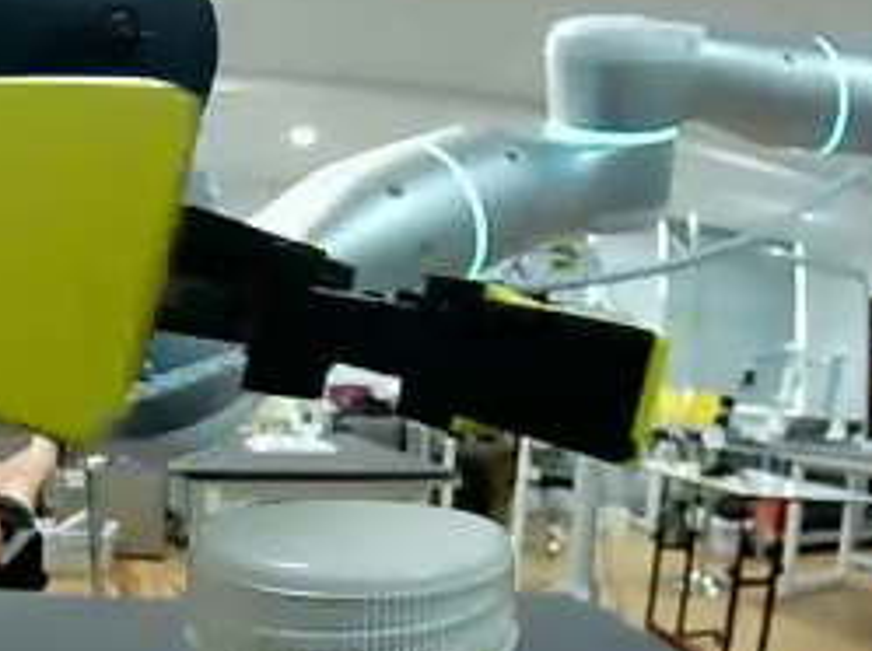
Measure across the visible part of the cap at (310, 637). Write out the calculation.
Physical size ≈ 4.1 cm
Edge pixels: (183, 637), (516, 637)
Size in pixels = 516 - 183 = 333 px
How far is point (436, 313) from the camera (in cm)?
13.0
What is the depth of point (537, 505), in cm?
470.2
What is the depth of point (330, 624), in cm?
8.0
